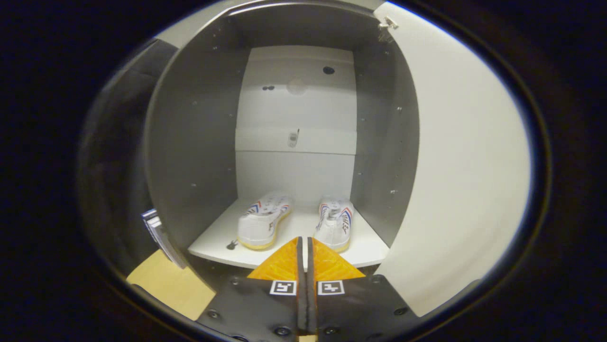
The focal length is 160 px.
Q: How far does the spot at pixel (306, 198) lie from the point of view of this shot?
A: 0.451 m
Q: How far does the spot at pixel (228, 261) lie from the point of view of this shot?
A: 0.175 m
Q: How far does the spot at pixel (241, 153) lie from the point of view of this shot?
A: 0.402 m
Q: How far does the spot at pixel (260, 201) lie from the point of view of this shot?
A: 0.332 m
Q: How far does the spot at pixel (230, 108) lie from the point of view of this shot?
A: 0.326 m
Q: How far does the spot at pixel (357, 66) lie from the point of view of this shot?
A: 0.341 m
